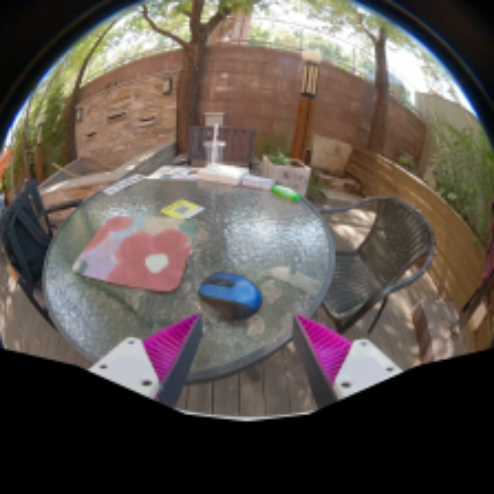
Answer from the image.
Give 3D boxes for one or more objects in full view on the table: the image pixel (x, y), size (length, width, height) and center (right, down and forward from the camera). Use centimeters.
1. blue computer mouse: [232, 296]; [8.6, 5.5, 3.0]; [-2.4, 7.0, 26.8] cm

